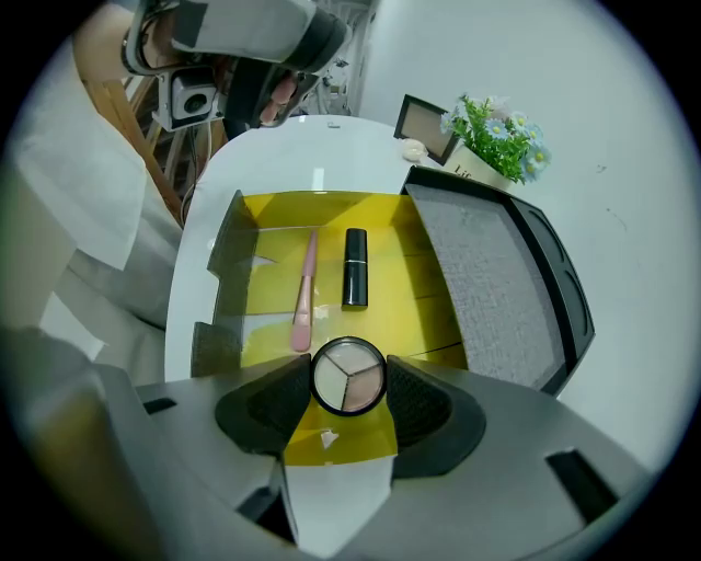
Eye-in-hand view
Taking depth into account, what's the distance between the spot at [265, 328] and the spot at [495, 300]? A rough figure will do.
=> approximately 18cm
Depth check: which is nearer the camera, the spot at [288, 158] or the spot at [246, 261]?
=> the spot at [246, 261]
Camera-wise, the spot at [265, 328] or the spot at [296, 130], which is closer?
=> the spot at [265, 328]
Between the spot at [495, 300] and the spot at [431, 258], which is at greater depth?
=> the spot at [431, 258]
How far are the spot at [340, 409] and the spot at [431, 258] from each other? A rough figure will do.
=> approximately 16cm
Camera distance of the spot at [340, 409]? A rough figure will do.
=> approximately 8cm
